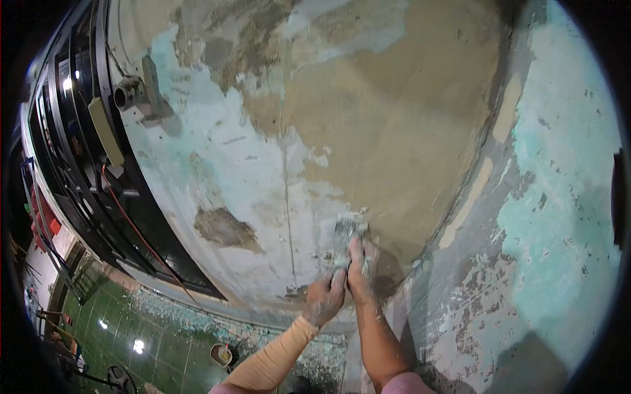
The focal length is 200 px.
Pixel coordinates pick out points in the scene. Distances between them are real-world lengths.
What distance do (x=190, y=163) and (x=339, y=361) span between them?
5.027ft

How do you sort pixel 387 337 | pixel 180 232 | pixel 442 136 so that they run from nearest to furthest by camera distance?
pixel 442 136 < pixel 387 337 < pixel 180 232

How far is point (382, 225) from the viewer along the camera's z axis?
407mm

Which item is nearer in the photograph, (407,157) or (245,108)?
(245,108)

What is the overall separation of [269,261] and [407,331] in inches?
18.02

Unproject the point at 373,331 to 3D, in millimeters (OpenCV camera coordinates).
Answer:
(116, 270, 337)

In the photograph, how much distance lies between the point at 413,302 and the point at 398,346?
0.562ft

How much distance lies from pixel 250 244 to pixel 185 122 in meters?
0.338

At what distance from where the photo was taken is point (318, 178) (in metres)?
0.340

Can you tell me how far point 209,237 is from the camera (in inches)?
19.90

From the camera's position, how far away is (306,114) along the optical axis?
26.5cm

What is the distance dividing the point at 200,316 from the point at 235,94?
1744 mm

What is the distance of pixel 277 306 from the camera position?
33.91 inches

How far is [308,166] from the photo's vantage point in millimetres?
325

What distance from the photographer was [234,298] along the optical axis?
2.815 ft

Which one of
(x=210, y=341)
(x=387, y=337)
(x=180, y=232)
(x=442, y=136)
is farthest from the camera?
(x=210, y=341)

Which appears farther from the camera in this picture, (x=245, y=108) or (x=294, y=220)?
(x=294, y=220)

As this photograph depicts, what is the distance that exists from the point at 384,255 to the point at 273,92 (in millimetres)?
442

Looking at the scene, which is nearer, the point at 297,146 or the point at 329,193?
the point at 297,146

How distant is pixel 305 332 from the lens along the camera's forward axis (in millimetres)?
315

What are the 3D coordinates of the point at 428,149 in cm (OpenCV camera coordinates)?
(17.7, -7.9, 27.9)

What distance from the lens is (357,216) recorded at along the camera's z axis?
39.2 centimetres

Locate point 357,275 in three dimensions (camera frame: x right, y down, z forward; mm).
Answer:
(76, 143, 357)
